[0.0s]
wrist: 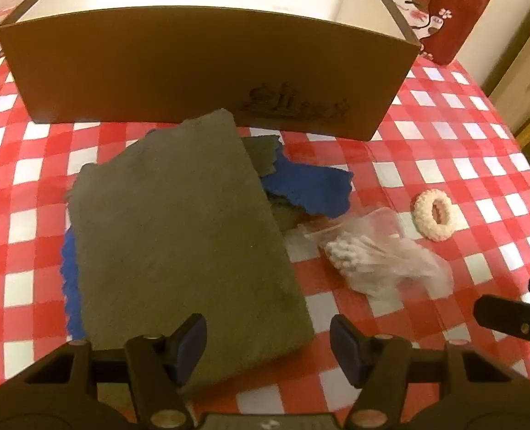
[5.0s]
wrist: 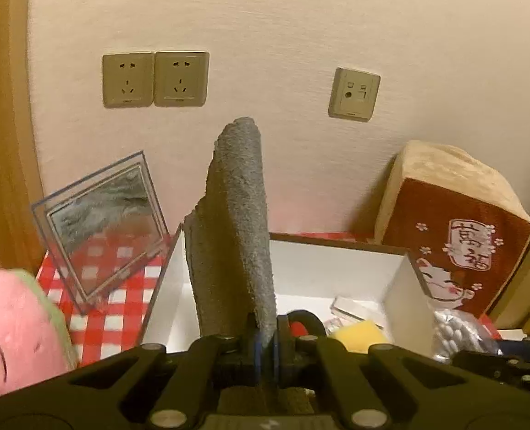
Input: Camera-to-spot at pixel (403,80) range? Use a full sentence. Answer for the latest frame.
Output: The spot at pixel (403,80) has a depth from the camera of 22.5 in.
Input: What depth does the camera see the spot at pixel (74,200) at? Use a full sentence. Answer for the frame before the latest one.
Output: By my estimate, the spot at pixel (74,200) is 9.1 in from the camera.
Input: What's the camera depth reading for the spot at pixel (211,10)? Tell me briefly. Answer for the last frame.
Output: The spot at pixel (211,10) sits 18.2 in from the camera.
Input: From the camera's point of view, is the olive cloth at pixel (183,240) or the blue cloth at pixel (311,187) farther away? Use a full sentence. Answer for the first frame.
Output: Between the blue cloth at pixel (311,187) and the olive cloth at pixel (183,240), the more distant from the lens is the blue cloth.
